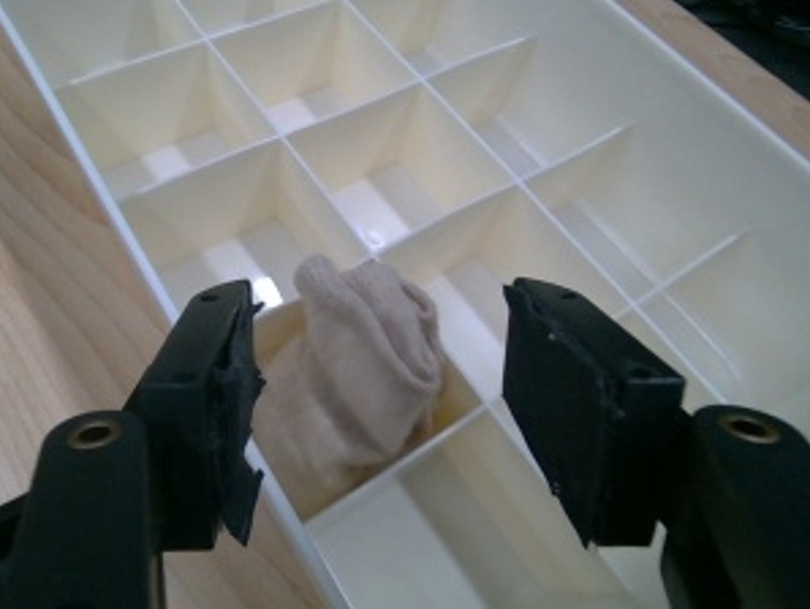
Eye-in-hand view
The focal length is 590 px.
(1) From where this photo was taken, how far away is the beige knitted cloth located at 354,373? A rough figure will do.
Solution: Approximately 15 centimetres
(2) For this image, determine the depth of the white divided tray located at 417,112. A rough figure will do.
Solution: Approximately 24 centimetres
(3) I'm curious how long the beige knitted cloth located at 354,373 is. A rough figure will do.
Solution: Approximately 8 centimetres
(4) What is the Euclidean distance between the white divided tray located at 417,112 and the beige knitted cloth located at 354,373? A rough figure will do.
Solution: Approximately 13 centimetres
